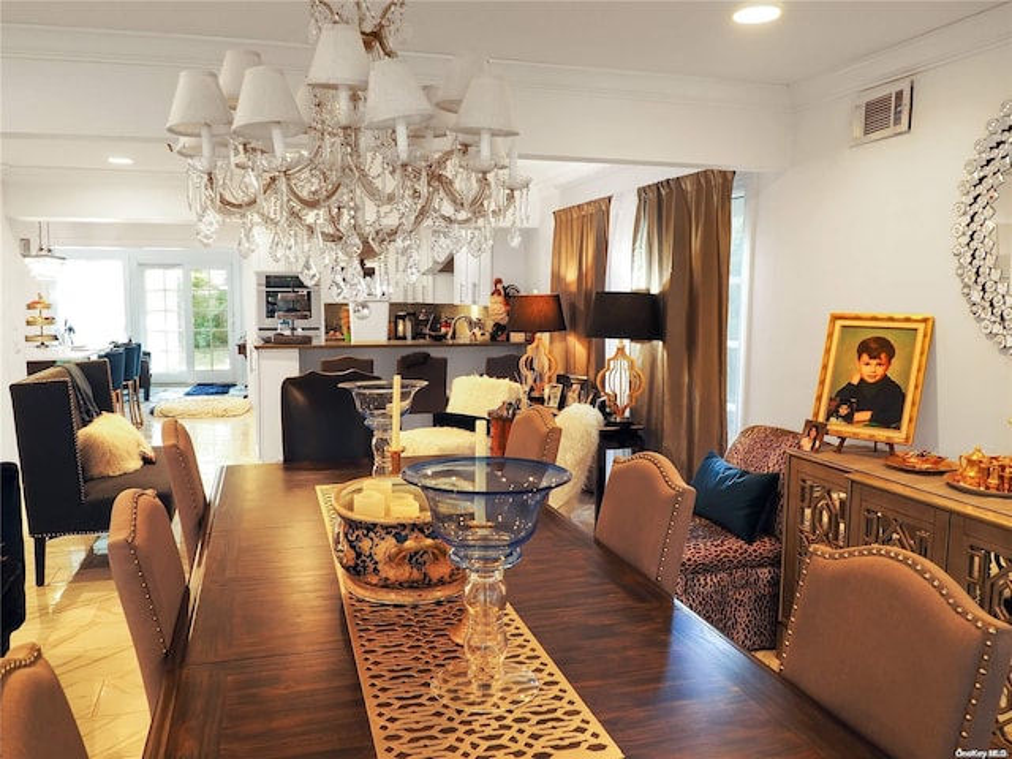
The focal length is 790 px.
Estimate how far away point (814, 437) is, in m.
3.283
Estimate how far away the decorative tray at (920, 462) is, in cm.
290.4
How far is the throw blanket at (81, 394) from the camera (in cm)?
486.7
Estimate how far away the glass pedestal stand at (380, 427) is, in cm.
267.8
